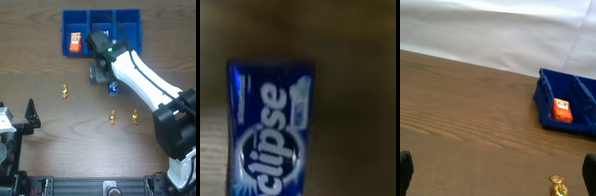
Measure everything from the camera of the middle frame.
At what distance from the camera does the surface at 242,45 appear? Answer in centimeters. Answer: Approx. 15.7cm.
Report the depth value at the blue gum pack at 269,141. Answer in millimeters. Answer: Approx. 144mm.
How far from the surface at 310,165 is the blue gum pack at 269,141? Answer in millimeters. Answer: Approx. 43mm.
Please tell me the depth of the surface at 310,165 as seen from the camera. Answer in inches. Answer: Approx. 7.0in.
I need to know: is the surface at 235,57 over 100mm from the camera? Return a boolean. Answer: True
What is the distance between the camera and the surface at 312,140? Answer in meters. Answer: Approx. 0.176m.
